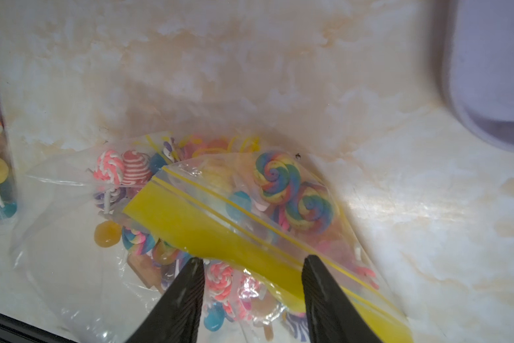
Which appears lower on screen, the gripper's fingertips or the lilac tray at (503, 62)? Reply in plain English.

In the image, the gripper's fingertips appear lower than the lilac tray at (503, 62).

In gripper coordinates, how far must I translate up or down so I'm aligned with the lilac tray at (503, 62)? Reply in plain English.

In the tool frame, the vertical correction needed to align with the lilac tray at (503, 62) is 0.076 metres up.

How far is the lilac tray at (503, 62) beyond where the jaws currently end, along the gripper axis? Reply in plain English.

Only counting the approach direction, the lilac tray at (503, 62) is forward of the fingertip plane by 0.034 metres.

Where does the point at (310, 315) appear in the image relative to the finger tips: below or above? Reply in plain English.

In the image, the point at (310, 315) is below the finger tips.

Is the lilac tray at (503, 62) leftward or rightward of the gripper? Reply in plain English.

Aligning the TCP with the lilac tray at (503, 62) requires a shift to the right.

